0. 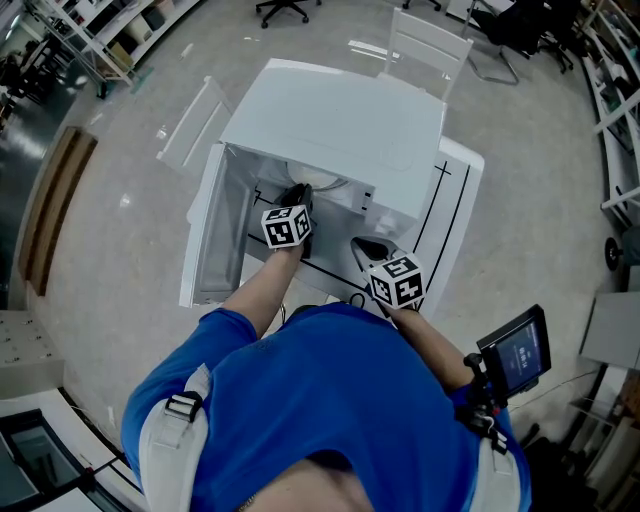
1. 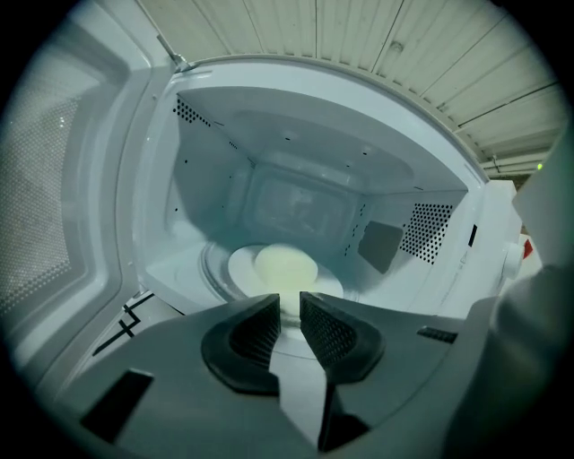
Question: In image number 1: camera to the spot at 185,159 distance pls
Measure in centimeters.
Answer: The camera is 12.5 cm from the spot at 185,159.

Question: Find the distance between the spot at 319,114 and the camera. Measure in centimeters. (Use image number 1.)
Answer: Looks like 8.3 cm.

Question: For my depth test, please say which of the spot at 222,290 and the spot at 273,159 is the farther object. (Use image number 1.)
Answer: The more distant is the spot at 273,159.

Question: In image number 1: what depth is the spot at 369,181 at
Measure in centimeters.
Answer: 21.6 cm.

